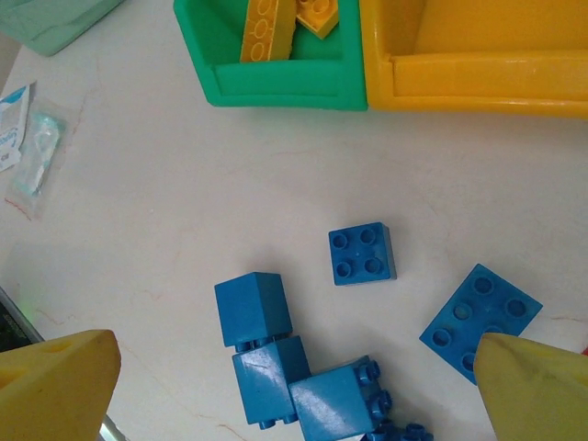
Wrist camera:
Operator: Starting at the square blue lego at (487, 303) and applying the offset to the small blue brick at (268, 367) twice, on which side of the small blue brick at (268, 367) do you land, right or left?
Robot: left
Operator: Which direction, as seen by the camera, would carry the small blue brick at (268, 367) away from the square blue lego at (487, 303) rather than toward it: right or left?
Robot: left
